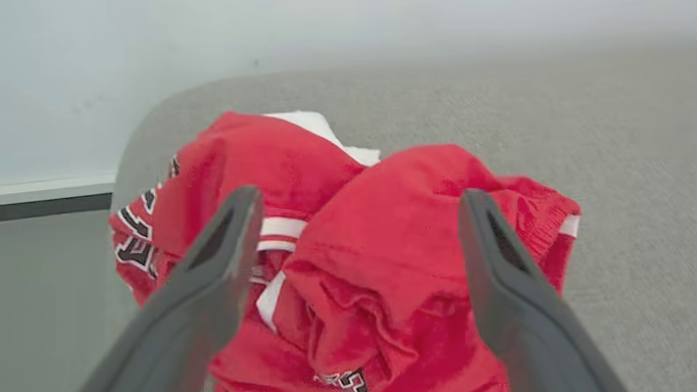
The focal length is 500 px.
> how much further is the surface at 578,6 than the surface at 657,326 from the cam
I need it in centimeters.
Depth difference is 24.2 cm.
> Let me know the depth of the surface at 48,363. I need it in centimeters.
The depth is 63.0 cm.
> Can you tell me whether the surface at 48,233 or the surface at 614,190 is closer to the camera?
That's the surface at 614,190.
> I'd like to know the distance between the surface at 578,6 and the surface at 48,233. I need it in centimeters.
Straight line: 78.5 cm.
